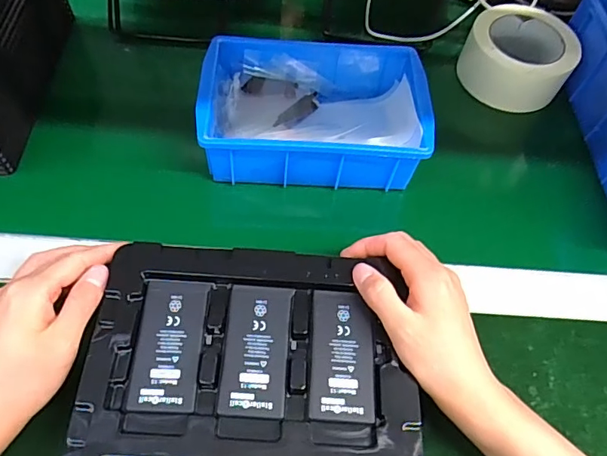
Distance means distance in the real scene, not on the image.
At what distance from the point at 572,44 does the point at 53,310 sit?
537 millimetres

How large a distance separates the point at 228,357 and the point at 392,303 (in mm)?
115

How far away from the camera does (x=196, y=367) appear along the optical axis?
12.38 inches

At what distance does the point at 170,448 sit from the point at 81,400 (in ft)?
0.212

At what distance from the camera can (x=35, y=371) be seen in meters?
0.296

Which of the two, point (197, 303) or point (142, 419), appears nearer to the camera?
point (142, 419)

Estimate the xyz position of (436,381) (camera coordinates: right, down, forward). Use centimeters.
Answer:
(8.5, 9.8, 30.6)

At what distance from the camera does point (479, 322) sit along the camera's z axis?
0.387m

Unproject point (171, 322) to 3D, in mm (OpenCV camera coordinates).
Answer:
(-91, 65, 327)

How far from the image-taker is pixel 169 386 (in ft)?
1.007

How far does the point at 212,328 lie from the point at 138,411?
0.224ft

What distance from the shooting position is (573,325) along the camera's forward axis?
0.393 metres

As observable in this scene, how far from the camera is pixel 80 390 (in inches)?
11.81

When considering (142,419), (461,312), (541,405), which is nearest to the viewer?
(142,419)

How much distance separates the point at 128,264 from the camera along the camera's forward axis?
34.4cm

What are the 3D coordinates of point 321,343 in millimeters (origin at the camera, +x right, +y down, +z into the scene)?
(12, 79, 328)

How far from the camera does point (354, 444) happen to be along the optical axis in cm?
29.8

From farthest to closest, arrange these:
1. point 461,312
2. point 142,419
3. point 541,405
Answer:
point 541,405
point 461,312
point 142,419

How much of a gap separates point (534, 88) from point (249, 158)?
302 mm

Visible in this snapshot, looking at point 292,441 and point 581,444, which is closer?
point 292,441

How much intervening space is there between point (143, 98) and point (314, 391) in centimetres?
41.5

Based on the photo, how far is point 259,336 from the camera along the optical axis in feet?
1.073
